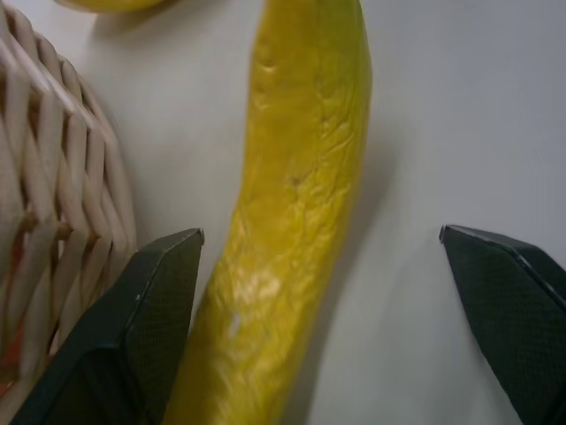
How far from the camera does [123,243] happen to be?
10.2cm

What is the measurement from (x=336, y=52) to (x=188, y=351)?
0.08 meters

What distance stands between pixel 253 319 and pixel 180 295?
1.9 cm

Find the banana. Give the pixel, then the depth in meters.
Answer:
(292, 230), 0.089 meters

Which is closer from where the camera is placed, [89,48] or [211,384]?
[211,384]

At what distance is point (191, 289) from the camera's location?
8.3cm

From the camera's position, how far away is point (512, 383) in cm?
7.2

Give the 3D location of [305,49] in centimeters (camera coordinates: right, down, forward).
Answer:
(0.5, -3.8, 8.0)

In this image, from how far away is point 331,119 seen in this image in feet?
0.28

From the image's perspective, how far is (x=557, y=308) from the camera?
6.1 centimetres

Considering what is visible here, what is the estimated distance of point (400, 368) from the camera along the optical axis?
0.10 meters

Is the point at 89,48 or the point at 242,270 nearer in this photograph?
the point at 242,270

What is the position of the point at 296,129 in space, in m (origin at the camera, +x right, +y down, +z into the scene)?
(0.003, -0.021, 0.088)

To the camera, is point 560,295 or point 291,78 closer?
point 560,295

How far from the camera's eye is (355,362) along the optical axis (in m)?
0.10

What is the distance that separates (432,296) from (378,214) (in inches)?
1.14

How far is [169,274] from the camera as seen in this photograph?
0.07m

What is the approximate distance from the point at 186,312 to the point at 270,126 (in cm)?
5.0
